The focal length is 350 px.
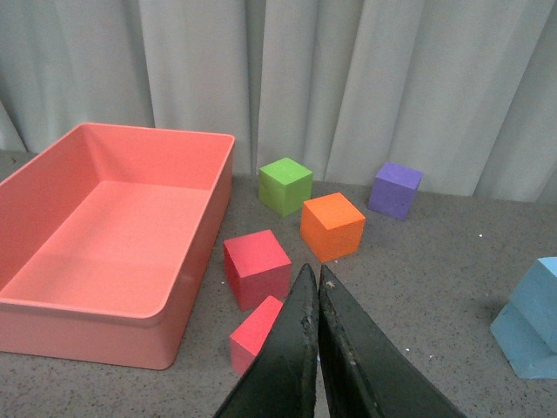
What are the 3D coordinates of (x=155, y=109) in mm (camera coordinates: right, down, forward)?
(-208, -178, 589)

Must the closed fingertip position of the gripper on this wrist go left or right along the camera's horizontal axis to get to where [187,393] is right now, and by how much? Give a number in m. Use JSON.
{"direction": "left", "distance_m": 0.093}

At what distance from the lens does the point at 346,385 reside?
0.068 m

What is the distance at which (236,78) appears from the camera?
1.759ft

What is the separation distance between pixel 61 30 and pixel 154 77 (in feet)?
0.456

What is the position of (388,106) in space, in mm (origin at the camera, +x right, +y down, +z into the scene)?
(171, -166, 535)

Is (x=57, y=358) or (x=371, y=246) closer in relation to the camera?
(x=57, y=358)

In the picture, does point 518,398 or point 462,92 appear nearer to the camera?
point 518,398

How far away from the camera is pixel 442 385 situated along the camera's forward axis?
33.6 centimetres

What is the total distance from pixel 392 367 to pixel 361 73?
1.661 ft

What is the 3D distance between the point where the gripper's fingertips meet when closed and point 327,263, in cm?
37.0

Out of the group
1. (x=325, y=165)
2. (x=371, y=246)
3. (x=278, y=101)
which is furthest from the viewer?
(x=325, y=165)

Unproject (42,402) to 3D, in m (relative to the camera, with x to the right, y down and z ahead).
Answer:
(-0.209, 0.167, 0.306)

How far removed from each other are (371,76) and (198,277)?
0.371 metres

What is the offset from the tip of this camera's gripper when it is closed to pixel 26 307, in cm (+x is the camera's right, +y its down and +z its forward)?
(-20.7, 5.5, 16.8)

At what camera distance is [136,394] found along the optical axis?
0.315 metres

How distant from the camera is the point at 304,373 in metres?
0.062

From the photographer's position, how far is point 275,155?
607mm

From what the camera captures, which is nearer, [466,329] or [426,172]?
[466,329]

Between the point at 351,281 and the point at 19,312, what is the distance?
1.122ft

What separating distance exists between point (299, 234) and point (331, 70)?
256 mm

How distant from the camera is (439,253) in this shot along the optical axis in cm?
49.2

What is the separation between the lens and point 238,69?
529 millimetres

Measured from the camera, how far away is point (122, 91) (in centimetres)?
57.2

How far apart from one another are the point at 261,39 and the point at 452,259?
0.425 metres

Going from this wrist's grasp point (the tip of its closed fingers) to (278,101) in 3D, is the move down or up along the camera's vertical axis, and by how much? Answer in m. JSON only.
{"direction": "up", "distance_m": 0.193}

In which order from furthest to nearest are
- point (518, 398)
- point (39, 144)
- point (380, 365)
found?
point (39, 144) → point (518, 398) → point (380, 365)
